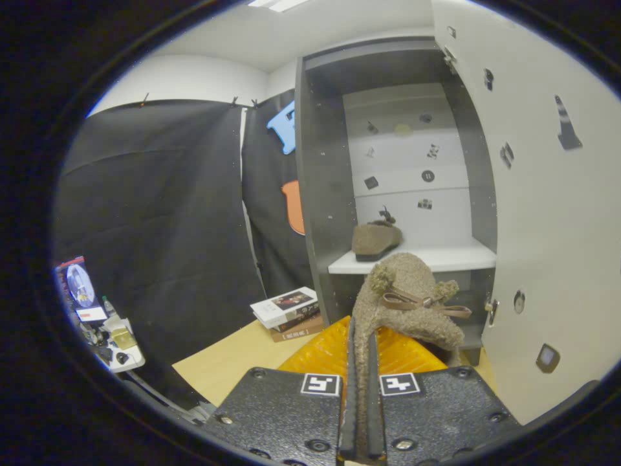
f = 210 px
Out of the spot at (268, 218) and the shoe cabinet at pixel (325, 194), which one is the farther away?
spot at (268, 218)

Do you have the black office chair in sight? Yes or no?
no

